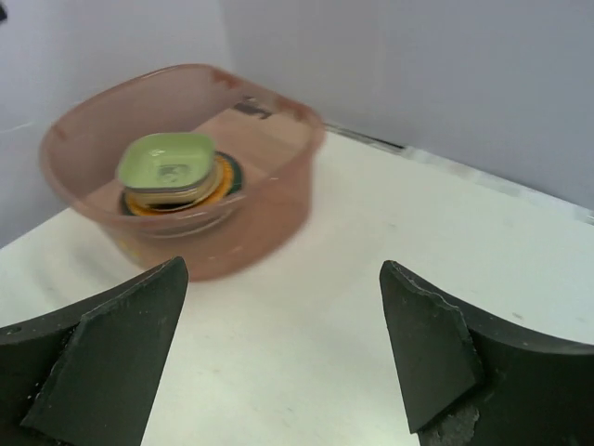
Estimate the green plate @ (161,162)'s real width, not how big it looks in the image. In cm, please. Digits only.
15
